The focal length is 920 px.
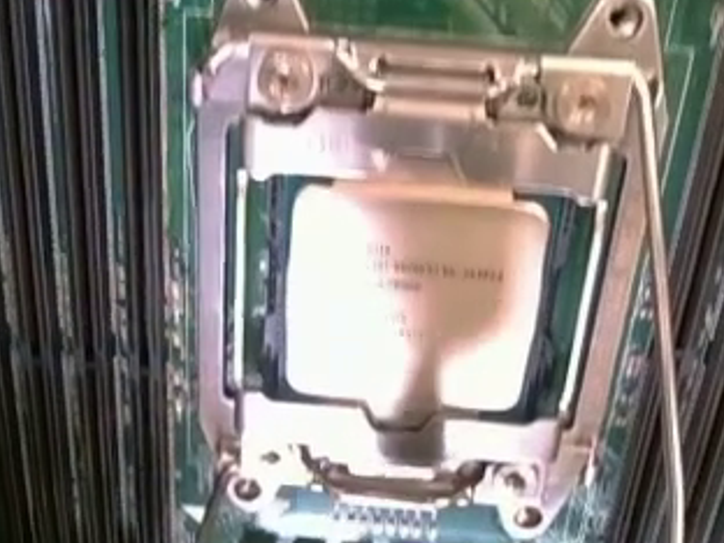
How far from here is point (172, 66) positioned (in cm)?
15.2

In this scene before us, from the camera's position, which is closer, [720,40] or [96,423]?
[720,40]

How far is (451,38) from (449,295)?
42mm

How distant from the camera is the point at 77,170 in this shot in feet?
0.513

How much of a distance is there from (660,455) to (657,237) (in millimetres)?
43

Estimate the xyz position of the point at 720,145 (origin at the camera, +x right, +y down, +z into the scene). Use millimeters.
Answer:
(57, -20, 149)

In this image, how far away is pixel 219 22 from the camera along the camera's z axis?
0.148 metres

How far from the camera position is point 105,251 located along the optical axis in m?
0.163

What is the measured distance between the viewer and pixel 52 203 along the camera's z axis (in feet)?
0.526

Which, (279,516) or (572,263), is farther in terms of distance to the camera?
(279,516)

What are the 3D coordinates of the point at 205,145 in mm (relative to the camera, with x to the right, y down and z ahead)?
(-26, -21, 153)

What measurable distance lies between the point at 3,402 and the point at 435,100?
10.1 centimetres

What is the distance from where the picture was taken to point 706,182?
151mm

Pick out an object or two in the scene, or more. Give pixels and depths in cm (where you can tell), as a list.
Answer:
- thin wire lever (671, 437)
- cpu (409, 295): 15.6 cm

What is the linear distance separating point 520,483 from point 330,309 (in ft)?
0.169

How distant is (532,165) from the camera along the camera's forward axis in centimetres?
14.7

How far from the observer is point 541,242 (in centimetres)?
15.2

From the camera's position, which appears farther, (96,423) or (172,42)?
(96,423)
